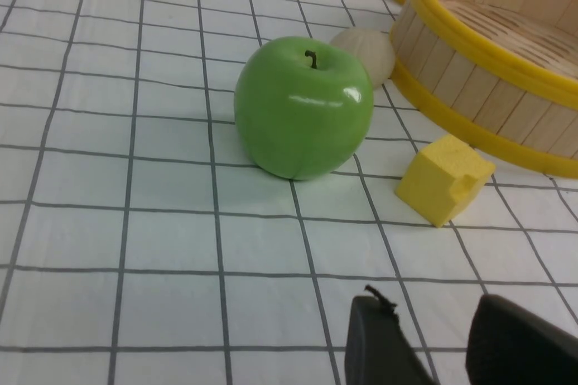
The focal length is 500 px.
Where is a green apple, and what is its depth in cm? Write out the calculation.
Position in the image: (304, 88)
Endpoints: (279, 176), (323, 43)
Size in the image = sqrt((323 - 279)^2 + (176 - 43)^2) = 140 px
True size ≈ 7.7 cm
Distance from the camera = focal length * true size / size in the image = 500 * 7.7 / 140 = 27.5 cm
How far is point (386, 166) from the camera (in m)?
0.33
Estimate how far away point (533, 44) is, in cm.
44.3
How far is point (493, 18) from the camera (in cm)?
46.5
